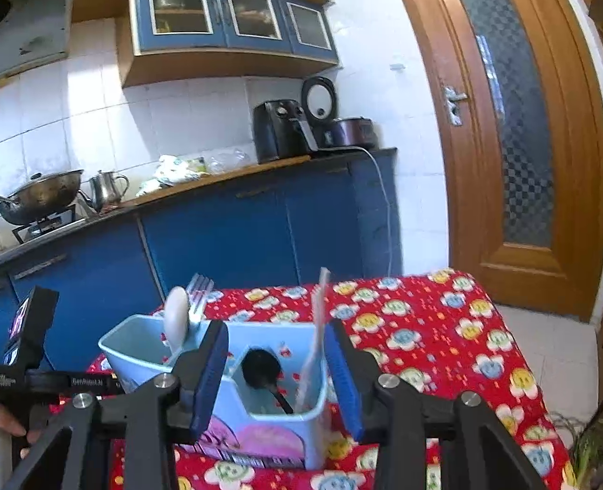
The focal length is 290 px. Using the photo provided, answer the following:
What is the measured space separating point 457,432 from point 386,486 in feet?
0.096

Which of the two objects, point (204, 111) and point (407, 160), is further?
point (407, 160)

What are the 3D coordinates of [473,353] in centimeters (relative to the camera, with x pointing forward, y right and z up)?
(25.8, 19.2, -11.5)

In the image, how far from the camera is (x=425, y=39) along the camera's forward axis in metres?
1.001

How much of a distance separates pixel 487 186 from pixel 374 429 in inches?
53.03

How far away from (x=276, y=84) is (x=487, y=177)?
3.994 feet

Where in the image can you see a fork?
[197,299]

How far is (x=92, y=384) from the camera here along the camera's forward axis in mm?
170

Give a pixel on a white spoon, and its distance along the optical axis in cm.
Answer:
[178,318], 22.2 cm

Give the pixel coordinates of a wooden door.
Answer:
[507, 117]

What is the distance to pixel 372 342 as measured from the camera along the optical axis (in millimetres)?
319

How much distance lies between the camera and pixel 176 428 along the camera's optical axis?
5.8cm

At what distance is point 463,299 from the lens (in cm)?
36.1

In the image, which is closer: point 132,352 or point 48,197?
point 132,352

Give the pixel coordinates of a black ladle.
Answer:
(262,371)

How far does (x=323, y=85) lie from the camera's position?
1.407 meters

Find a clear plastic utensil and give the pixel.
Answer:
(318,341)

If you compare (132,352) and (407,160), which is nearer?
(132,352)

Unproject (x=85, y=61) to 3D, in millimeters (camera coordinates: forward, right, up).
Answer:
(779, -902, 820)

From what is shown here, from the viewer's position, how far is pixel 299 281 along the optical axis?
1.041m

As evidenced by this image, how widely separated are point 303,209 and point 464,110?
34.30 inches

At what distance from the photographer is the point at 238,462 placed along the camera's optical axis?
7.33 inches
